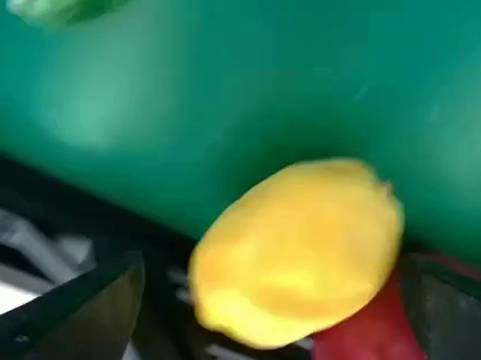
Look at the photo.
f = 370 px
The yellow lemon located at (298, 249): left or right of the hand?

right

How far from the tips of my gripper is the red fruit located at (373, 342) in m? Just the number.

0.045

Checking: how far is the yellow lemon located at (298, 249) from my camera right now in m? Just the number.

0.105

